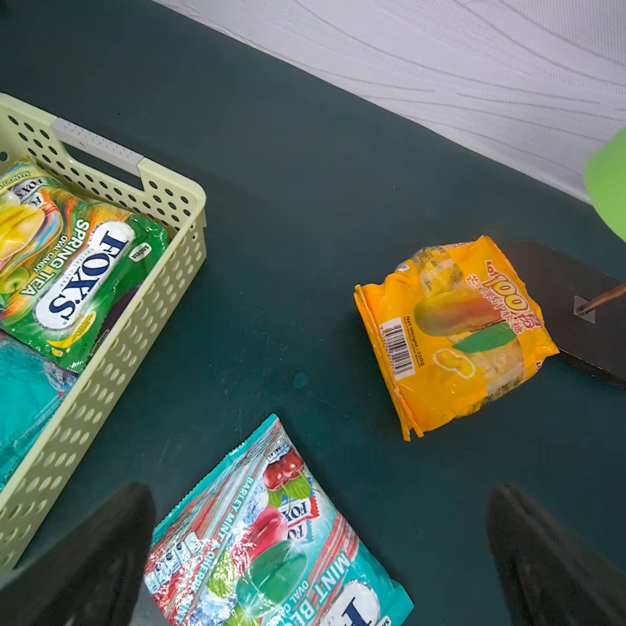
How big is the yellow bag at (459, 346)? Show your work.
True size: about 14.7 cm
Opposite edges: (417, 252), (485, 403)
Apparent size = sqrt((485 - 417)^2 + (403 - 252)^2) = 166 px
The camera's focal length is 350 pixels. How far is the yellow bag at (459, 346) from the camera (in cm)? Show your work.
Distance from the camera = focal length * true size / apparent size = 350 * 14.7 / 166 = 31.0 cm
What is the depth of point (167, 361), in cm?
31.8
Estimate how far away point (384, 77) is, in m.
0.488
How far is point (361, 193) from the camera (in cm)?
44.3
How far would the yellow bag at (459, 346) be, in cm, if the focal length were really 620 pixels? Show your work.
Distance from the camera = focal length * true size / apparent size = 620 * 14.7 / 166 = 54.9 cm
